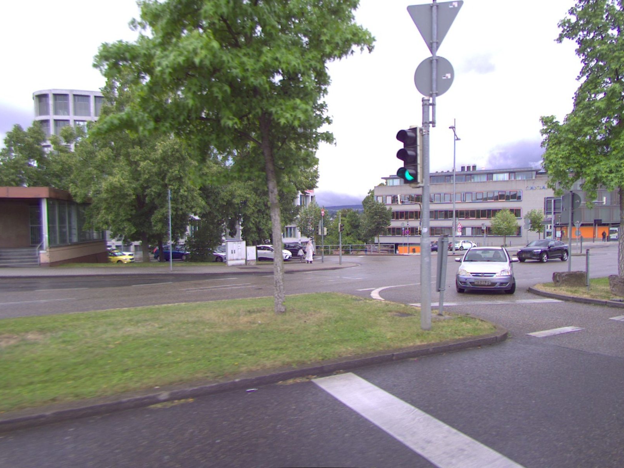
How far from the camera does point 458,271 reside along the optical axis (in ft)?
38.8

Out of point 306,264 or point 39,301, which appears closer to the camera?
point 39,301

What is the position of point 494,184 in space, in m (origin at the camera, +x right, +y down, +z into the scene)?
(34.77, -9.05, 72.66)

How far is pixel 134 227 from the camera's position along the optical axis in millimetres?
22326

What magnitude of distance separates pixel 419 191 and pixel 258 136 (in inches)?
113

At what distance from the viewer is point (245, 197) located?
24.3 metres

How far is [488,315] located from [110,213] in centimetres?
1842

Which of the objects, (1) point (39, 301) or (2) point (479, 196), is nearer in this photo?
(1) point (39, 301)

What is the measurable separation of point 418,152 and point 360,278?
34.4 feet

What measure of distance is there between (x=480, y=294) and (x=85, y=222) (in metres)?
20.2

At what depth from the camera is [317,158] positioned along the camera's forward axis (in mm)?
7607

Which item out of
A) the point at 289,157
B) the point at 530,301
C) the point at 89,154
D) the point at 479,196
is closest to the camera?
the point at 289,157

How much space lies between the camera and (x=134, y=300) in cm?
1025

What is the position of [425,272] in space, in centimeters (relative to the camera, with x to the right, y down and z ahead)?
(177, 57, 594)

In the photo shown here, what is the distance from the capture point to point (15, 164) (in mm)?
29333

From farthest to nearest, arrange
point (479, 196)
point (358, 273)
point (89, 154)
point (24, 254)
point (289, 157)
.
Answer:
point (479, 196)
point (89, 154)
point (24, 254)
point (358, 273)
point (289, 157)

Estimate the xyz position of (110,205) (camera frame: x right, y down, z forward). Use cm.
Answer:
(-1058, -142, 2044)

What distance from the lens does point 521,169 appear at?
238ft

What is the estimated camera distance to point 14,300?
10110 millimetres

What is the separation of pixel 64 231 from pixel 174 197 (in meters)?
7.00

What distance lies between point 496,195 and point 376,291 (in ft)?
228

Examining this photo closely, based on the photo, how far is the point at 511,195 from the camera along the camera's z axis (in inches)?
2816
